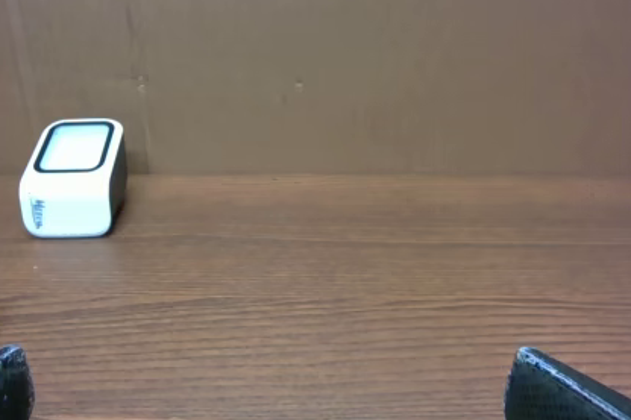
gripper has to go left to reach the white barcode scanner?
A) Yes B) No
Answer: A
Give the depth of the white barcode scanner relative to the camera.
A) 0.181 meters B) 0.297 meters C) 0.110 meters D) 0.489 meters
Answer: D
